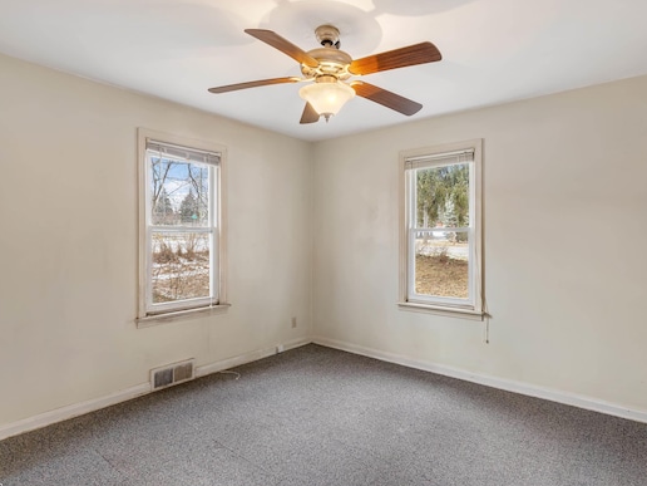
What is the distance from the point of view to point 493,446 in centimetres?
238

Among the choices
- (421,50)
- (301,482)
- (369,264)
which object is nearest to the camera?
(421,50)

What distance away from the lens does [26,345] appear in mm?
2661

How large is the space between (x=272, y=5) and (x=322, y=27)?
291mm

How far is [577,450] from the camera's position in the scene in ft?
7.58

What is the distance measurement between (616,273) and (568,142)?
1.06 metres

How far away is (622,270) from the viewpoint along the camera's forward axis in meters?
2.74

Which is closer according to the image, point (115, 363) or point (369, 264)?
point (115, 363)

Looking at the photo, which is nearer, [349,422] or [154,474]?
[154,474]

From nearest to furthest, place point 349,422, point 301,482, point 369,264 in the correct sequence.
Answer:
1. point 301,482
2. point 349,422
3. point 369,264

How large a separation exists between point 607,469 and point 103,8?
3709mm

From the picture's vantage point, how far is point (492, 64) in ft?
8.36

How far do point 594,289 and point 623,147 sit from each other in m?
1.07

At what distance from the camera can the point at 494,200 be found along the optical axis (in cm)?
334

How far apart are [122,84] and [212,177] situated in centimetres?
107

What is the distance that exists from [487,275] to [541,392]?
3.39 feet

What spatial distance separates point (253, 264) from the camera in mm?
4136

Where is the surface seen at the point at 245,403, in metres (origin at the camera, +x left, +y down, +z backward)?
(0.61, 1.26, -3.04)

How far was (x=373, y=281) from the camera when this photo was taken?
13.8 feet

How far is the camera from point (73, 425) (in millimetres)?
2730

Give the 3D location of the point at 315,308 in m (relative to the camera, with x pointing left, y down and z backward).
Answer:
(0.09, 0.81, -4.76)

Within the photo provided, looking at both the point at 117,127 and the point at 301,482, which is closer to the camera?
the point at 301,482

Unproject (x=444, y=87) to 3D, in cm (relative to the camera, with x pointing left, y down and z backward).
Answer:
(-94, -120, -295)
